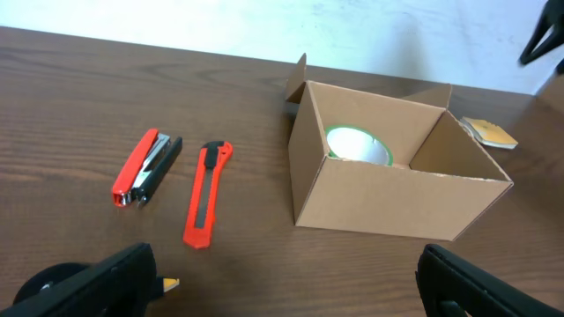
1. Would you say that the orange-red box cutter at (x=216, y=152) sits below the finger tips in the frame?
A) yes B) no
B) no
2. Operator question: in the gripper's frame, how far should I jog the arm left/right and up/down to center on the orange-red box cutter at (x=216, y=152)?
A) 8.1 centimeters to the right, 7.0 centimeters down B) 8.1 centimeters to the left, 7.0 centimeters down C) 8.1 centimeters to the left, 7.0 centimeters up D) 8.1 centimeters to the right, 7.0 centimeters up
B) 8.1 centimeters to the left, 7.0 centimeters down
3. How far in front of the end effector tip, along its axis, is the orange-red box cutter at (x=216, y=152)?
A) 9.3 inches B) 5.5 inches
A) 9.3 inches
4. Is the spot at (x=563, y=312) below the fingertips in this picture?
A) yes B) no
A) yes
